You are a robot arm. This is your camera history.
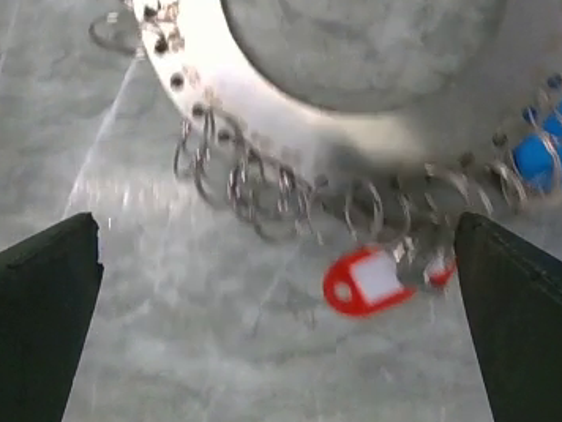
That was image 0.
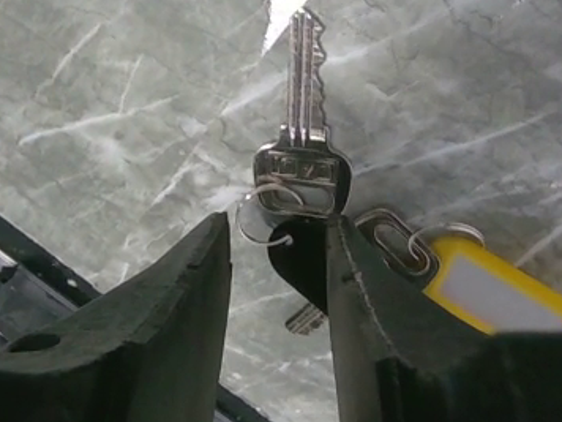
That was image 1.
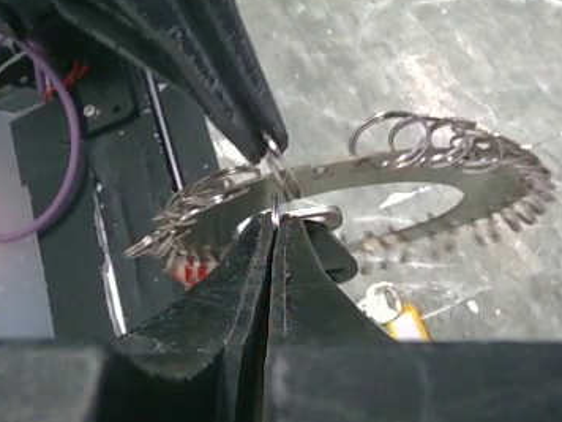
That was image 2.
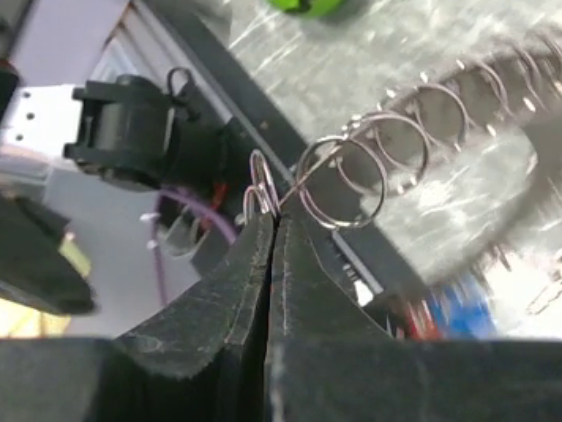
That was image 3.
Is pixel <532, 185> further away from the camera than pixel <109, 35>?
no
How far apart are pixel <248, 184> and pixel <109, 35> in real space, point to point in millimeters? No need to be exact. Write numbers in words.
three hundred sixty-two millimetres
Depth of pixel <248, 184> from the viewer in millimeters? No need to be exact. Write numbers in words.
five hundred sixty-four millimetres
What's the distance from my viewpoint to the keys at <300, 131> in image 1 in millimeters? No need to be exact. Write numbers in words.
one hundred forty-nine millimetres
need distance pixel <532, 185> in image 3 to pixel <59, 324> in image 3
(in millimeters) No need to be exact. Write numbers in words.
five hundred seventy-eight millimetres
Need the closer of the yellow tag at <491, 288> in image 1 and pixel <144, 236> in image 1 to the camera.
the yellow tag at <491, 288> in image 1
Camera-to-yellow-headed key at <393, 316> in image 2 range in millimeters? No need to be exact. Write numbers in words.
four hundred eleven millimetres
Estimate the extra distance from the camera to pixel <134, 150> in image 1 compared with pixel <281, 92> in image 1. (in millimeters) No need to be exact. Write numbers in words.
twenty-two millimetres
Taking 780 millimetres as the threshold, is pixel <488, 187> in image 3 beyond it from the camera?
no
